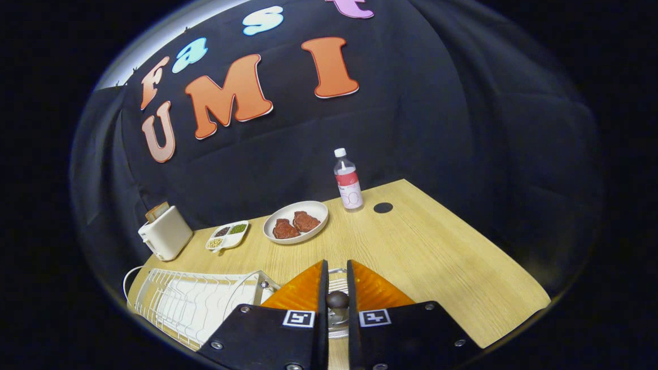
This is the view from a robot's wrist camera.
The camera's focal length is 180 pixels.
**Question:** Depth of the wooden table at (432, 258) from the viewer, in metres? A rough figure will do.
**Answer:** about 0.27 m

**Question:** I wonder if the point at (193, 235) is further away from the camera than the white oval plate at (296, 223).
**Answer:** yes

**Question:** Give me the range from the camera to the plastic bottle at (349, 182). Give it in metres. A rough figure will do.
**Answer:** about 0.49 m

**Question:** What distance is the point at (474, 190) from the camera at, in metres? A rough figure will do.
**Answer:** about 0.62 m

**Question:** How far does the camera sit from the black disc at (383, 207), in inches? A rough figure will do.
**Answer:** about 19 in

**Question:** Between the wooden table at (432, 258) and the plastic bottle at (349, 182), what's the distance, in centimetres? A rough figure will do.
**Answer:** about 30 cm

